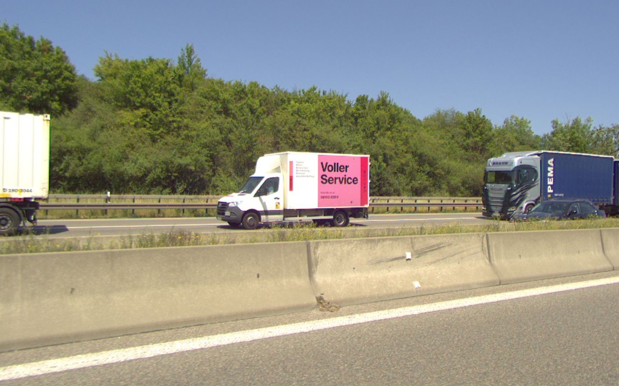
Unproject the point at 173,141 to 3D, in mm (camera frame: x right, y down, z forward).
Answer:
(-10913, -4003, 37069)

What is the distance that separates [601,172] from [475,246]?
97.4ft

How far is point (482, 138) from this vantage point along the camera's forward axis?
63.3 m

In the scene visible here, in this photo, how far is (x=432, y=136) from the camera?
56.9 metres

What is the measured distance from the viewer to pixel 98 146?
3346 cm

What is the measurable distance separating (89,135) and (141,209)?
1047cm

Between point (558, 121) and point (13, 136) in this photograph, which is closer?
point (13, 136)

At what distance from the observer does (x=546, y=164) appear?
2845 cm

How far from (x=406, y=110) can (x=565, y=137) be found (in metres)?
25.0

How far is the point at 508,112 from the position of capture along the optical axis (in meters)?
78.1

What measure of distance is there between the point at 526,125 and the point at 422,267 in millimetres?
81093

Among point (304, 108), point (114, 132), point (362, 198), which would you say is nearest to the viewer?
point (362, 198)

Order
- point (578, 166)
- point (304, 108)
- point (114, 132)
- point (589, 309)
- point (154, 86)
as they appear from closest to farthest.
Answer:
point (589, 309) → point (578, 166) → point (114, 132) → point (154, 86) → point (304, 108)

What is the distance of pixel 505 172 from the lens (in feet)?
97.4

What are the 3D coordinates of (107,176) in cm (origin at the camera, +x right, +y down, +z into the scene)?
(-1425, -116, 3256)

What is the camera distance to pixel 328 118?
4741 cm

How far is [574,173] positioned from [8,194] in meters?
30.6

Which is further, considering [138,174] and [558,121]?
[558,121]

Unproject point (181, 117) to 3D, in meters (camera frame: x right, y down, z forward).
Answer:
(-10.80, -6.17, 38.95)

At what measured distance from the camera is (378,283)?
6.45 m

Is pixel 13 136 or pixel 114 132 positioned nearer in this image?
pixel 13 136

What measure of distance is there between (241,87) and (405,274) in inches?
1554

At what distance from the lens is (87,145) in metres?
32.1
